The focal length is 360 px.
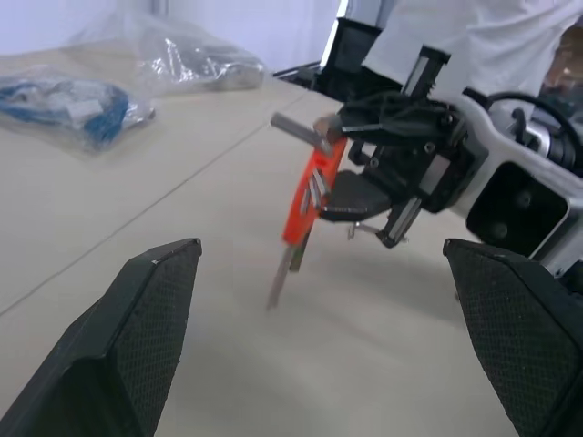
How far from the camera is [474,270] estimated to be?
0.088 meters

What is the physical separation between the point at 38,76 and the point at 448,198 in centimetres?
51.3

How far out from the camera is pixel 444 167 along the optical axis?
0.179 metres

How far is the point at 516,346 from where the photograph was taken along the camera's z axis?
0.071 meters

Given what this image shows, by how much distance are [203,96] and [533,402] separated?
604mm

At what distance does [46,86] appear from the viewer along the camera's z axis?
0.419 metres

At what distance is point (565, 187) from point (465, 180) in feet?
0.133

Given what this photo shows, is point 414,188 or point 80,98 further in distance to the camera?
point 80,98

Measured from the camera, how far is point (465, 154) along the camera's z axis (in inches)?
6.84

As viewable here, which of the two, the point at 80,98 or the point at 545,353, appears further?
the point at 80,98

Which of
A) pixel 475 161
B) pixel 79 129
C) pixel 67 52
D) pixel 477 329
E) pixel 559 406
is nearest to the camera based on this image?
pixel 559 406

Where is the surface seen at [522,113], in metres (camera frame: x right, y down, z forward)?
(0.138, -0.065, 0.213)

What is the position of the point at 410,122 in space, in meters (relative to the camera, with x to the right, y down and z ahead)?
(0.054, -0.046, 0.165)

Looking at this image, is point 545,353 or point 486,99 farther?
point 486,99

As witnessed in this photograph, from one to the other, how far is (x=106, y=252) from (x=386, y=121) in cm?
24.3

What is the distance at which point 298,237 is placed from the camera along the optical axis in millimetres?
148

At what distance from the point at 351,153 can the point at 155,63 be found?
445 mm

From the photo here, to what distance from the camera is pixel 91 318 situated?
0.062 m

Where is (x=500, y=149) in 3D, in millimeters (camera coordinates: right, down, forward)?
(103, -36, 177)

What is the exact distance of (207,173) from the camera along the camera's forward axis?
1.355ft

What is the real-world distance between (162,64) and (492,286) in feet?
1.875

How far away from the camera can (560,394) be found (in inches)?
2.38

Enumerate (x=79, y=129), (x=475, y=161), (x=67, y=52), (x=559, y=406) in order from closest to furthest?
(x=559, y=406), (x=475, y=161), (x=79, y=129), (x=67, y=52)
